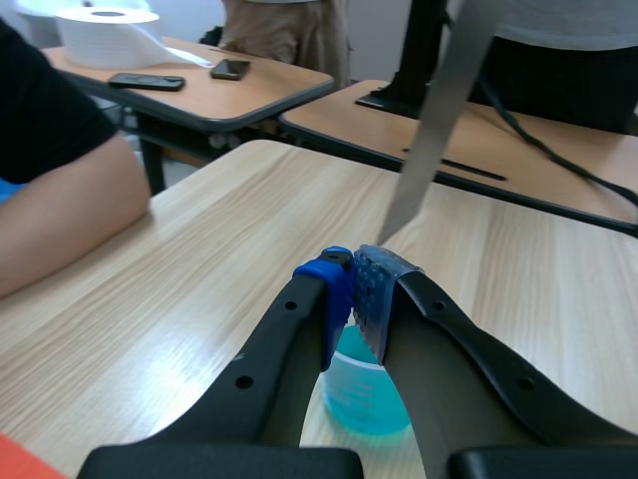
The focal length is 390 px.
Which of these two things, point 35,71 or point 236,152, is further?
point 236,152

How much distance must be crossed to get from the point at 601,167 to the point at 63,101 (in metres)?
0.822

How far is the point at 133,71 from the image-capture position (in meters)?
0.937

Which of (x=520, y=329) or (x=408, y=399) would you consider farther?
(x=520, y=329)

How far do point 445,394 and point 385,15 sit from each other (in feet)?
8.472

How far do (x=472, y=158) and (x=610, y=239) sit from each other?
25.6 centimetres

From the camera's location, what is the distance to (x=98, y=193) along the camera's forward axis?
39.9cm

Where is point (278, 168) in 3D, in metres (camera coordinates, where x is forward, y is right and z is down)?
(0.606, -0.067, -0.122)

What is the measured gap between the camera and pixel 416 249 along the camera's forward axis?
45.7 cm

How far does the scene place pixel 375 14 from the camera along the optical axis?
224.6 cm

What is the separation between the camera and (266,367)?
71 mm

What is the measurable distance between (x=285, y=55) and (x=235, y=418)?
129.5cm

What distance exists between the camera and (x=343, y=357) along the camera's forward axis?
0.222m

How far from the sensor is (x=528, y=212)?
1.798 feet

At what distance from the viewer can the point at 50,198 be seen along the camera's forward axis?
0.369m

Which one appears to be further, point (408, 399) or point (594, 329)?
point (594, 329)

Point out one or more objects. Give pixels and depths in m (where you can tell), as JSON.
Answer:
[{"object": "blue beaker", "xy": [361, 404]}, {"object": "strip", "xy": [439, 120], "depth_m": 0.175}]

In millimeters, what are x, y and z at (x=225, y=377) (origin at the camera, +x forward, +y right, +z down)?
(69, -17, 23)
